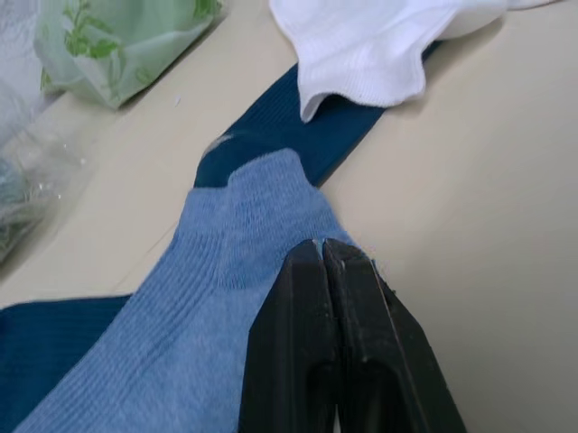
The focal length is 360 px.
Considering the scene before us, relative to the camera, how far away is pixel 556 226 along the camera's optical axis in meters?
0.10

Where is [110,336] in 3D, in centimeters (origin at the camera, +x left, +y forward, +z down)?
(6.6, 13.3, 4.5)

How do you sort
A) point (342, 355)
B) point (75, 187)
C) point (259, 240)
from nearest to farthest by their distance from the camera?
point (342, 355), point (259, 240), point (75, 187)

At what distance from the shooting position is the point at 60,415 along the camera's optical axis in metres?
0.12

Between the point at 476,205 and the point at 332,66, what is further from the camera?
the point at 332,66

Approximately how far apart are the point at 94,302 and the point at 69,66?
9.48 inches

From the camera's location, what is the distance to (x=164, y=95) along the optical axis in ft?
0.97

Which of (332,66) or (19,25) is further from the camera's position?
(19,25)

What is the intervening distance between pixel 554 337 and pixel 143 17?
353 mm

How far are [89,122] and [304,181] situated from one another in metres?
0.30

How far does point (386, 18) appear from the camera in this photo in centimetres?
18.0

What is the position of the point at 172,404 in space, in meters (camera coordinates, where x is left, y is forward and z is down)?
(0.032, 0.099, 0.052)

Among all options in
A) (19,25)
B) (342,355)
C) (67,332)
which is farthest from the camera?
(19,25)

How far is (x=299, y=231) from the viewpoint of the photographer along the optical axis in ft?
0.38

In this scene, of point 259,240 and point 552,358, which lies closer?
point 552,358

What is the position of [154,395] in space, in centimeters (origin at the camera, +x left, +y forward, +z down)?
(4.0, 10.7, 5.3)

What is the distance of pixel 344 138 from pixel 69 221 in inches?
7.46

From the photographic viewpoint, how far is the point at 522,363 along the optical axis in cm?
8.2

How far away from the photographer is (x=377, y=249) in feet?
0.38

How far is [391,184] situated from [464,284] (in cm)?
4.5

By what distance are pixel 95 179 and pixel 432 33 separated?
0.23 metres

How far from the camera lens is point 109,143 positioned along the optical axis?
28.5cm

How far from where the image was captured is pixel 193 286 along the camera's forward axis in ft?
0.41
